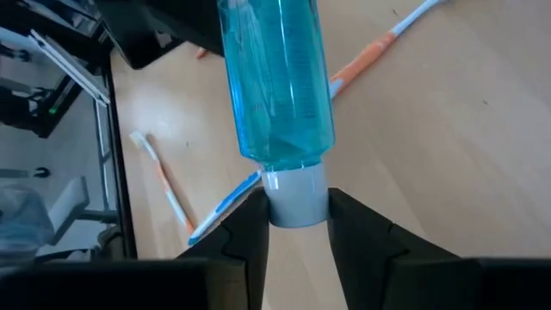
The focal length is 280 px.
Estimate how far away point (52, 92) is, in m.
0.60
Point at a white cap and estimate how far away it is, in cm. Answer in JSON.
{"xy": [295, 188], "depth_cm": 8.9}
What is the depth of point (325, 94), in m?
0.09
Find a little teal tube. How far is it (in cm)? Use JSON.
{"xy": [270, 27], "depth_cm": 8.7}
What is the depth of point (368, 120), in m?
0.21
